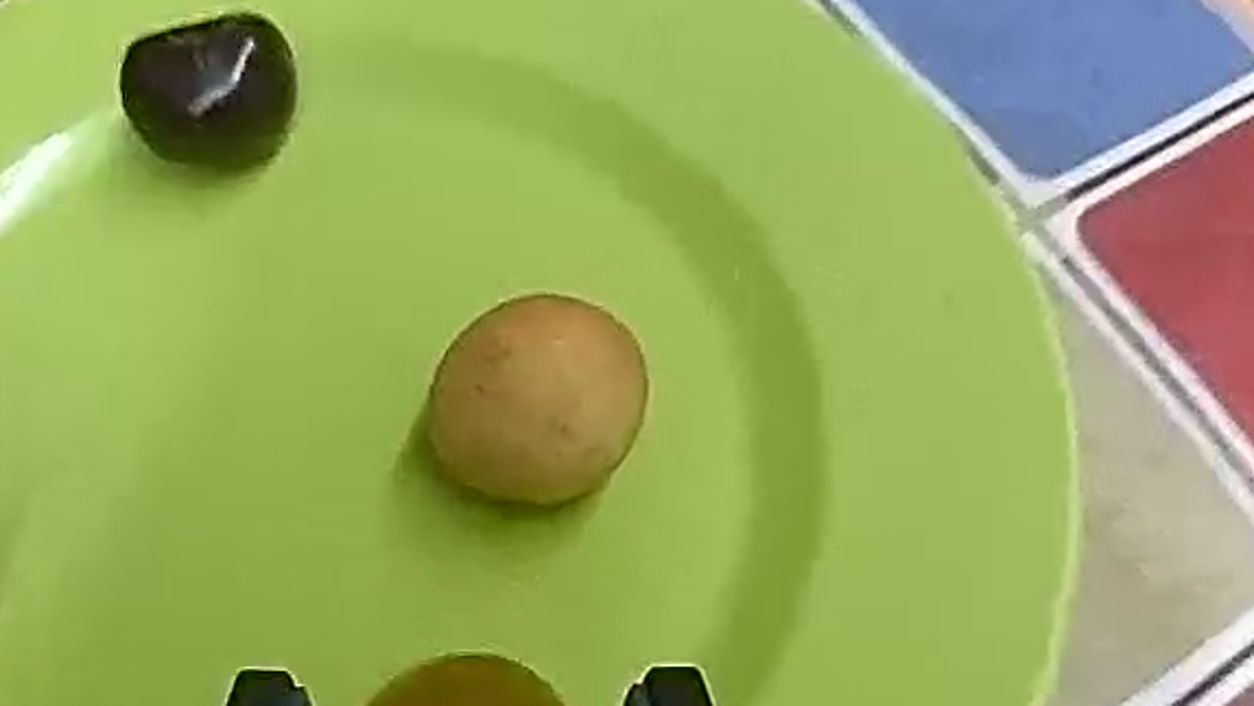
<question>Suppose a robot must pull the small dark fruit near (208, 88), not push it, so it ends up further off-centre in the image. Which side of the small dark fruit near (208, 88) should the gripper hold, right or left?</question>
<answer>left</answer>
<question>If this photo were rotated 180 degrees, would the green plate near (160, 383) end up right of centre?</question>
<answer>yes</answer>
